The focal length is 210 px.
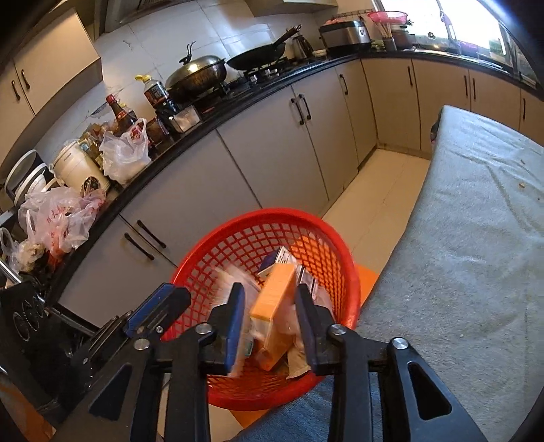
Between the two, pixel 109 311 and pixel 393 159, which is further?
pixel 393 159

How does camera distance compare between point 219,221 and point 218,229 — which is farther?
point 219,221

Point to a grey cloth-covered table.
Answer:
(469, 238)

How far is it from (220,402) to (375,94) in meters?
1.620

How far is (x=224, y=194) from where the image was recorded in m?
0.703

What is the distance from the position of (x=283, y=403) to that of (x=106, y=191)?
32.10 inches

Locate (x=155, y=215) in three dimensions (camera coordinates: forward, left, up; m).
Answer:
(0.563, 0.340, 0.059)

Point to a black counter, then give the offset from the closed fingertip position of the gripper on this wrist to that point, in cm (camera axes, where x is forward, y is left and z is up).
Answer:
(215, 123), offset (44.4, 16.6, 38.5)

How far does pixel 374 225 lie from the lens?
39.51 inches

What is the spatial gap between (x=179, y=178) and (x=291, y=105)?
539 mm

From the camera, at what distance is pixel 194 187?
61.8cm

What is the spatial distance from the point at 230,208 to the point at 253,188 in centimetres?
11.9

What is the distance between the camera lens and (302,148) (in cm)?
86.9

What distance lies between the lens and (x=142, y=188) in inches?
19.98

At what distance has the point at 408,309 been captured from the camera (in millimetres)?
117

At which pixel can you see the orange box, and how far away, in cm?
(275, 306), 18.4 cm

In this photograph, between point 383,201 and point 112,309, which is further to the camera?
point 383,201

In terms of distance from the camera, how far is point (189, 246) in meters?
0.681

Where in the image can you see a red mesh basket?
(319, 238)

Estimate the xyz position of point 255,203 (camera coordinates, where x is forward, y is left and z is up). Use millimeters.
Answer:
(811, 51, 124)

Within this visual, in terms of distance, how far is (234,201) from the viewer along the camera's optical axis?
740 millimetres
